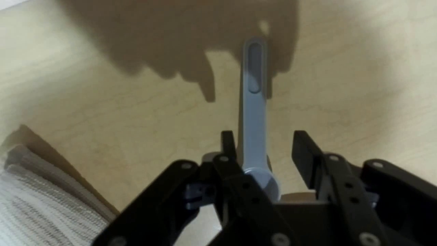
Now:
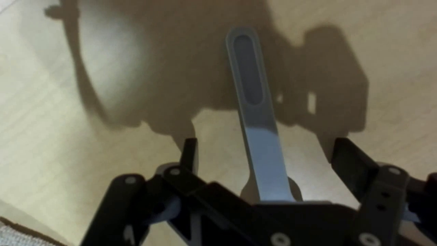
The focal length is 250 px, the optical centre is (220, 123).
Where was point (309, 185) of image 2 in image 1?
[281, 161]
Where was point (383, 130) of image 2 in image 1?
[338, 129]
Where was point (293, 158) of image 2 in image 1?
[274, 138]
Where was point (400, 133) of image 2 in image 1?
[348, 133]
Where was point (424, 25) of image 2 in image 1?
[373, 62]
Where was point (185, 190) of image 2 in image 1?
on the gripper
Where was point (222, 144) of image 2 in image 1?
[224, 118]
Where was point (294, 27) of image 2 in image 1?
[290, 45]
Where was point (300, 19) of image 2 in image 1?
[296, 40]
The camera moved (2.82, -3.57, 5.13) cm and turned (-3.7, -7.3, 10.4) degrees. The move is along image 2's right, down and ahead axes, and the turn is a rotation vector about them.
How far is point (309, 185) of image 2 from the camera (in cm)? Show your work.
Same point in image 1: (281, 161)
Lens distortion: small
With the camera's turn undone = (281, 161) rotated by (3.7, 7.3, -10.4) degrees = (320, 131)
Disparity in y = 131 - 185 = -54 px
Pixels from centre = 131 - 123 = 8 px
Depth = (focal length * move down - pixels from centre * move ahead) / disparity = (250 * (-3.57) - 8 * 5.13) / (-54) = (-892.5 - 41.04) / (-54) = -933.54 / (-54) = 17.3 cm
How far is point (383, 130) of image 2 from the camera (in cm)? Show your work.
Same point in image 1: (338, 129)
Lens distortion: small
With the camera's turn undone = (338, 129) rotated by (3.7, 7.3, -10.4) degrees = (378, 87)
Disparity in y = 87 - 130 = -43 px
Pixels from centre = 87 - 123 = -36 px
Depth = (focal length * move down - pixels from centre * move ahead) / disparity = (250 * (-3.57) - (-36) * 5.13) / (-43) = (-892.5 - (-184.68)) / (-43) = -707.82 / (-43) = 16.5 cm
